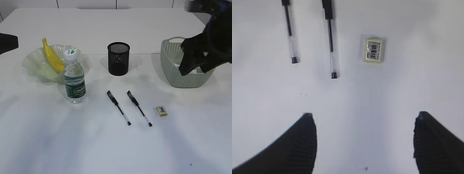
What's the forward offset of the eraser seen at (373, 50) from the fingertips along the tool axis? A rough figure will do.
0.19 m more.
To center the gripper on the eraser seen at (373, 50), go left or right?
Right!
